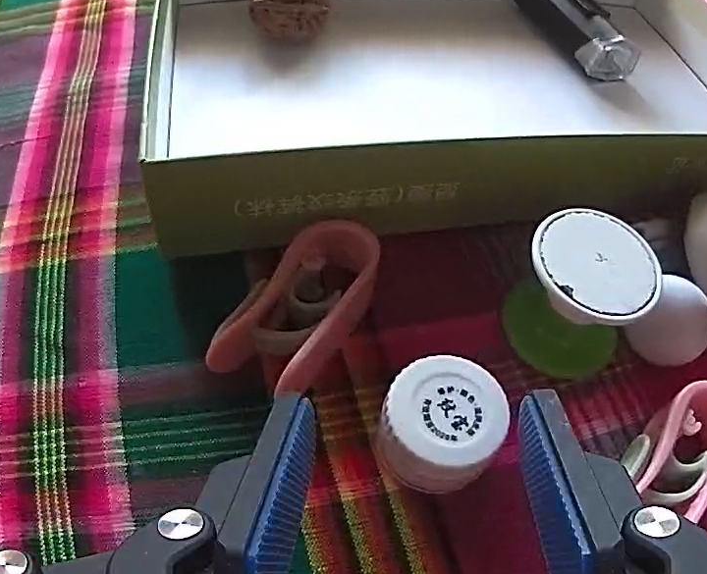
Prompt: How far off is point (277, 2) from point (701, 465)?
A) 40.3 centimetres B) 5.1 centimetres C) 20.3 centimetres D) 10.2 centimetres
Response: C)

Prompt: How far off is point (65, 423) from point (153, 285)?
A) 7.6 centimetres B) 4.5 centimetres
Response: B)

Prompt: How far off is point (703, 434) from point (50, 394)?
A) 33.5 centimetres B) 16.4 centimetres
Response: B)

